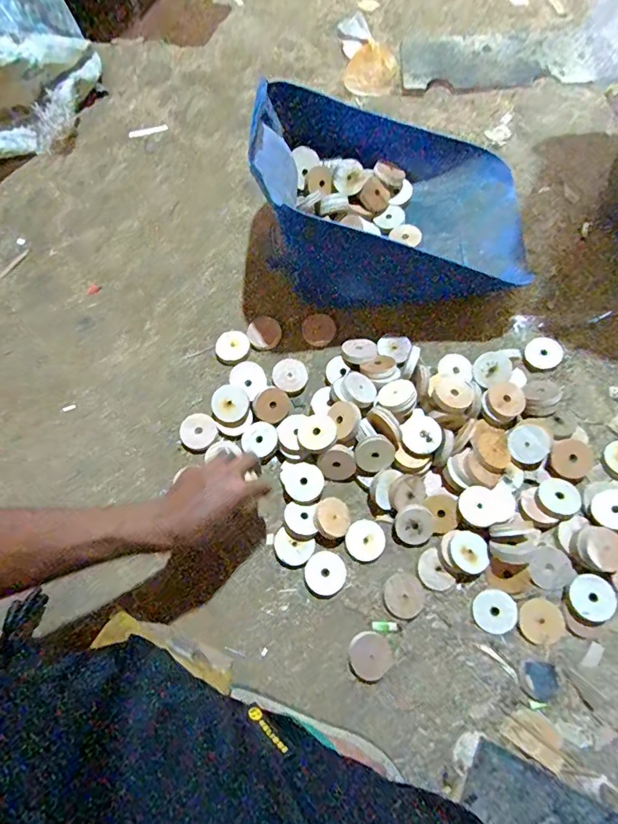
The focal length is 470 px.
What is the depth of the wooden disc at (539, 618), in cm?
57.0
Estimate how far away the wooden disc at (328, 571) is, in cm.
59.6
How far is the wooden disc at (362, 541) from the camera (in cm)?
61.0
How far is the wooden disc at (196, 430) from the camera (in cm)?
67.0
